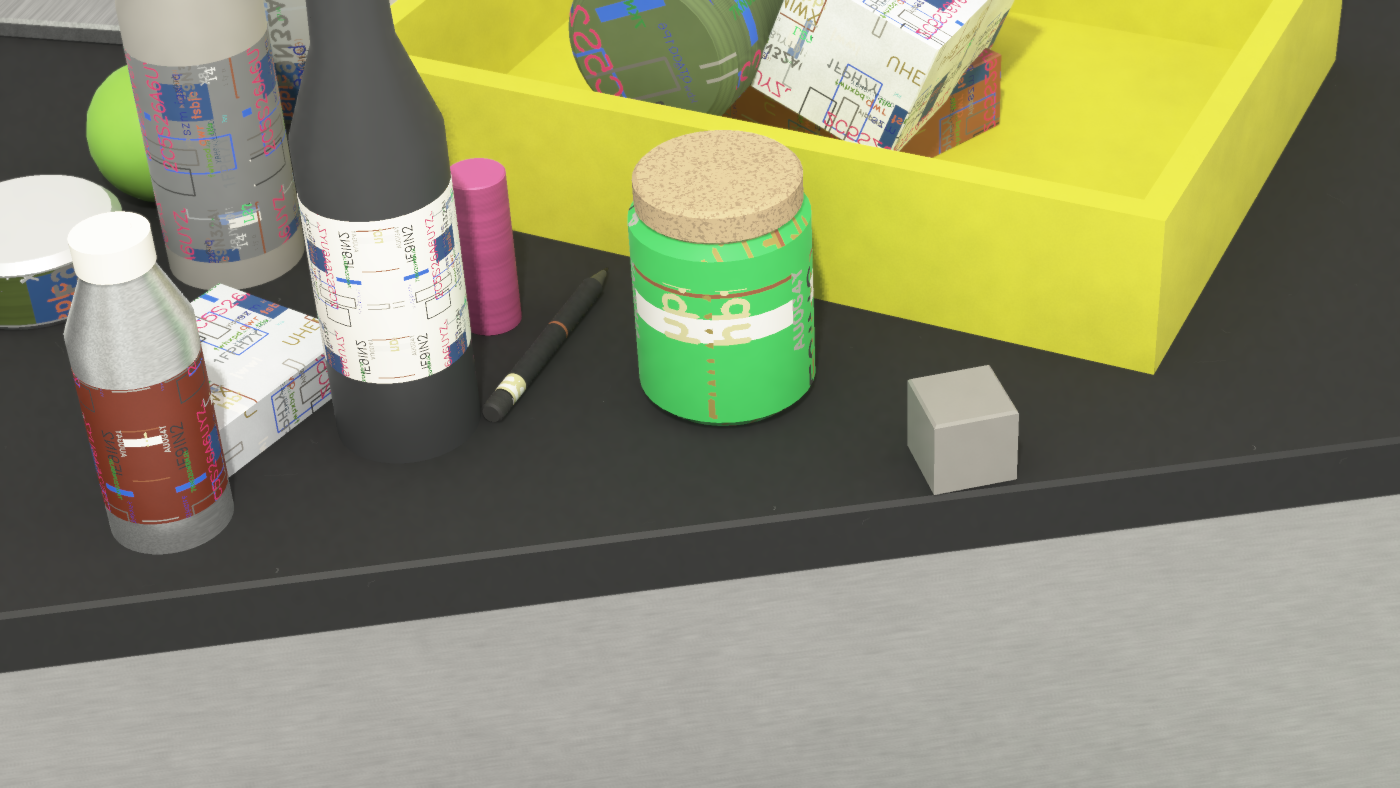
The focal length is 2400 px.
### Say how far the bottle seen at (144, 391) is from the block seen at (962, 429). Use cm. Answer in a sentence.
It's about 31.0 cm.

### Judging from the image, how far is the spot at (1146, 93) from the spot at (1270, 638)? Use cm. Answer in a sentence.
It's about 84.0 cm.

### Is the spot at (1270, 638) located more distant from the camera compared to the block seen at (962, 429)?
yes

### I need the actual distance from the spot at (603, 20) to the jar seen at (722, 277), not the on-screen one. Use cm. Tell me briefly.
Around 18.8 cm, point to point.

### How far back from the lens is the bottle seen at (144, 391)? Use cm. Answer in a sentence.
I'd say 89.2 cm.

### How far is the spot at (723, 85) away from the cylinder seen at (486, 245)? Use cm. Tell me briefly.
Straight line: 13.2 cm.

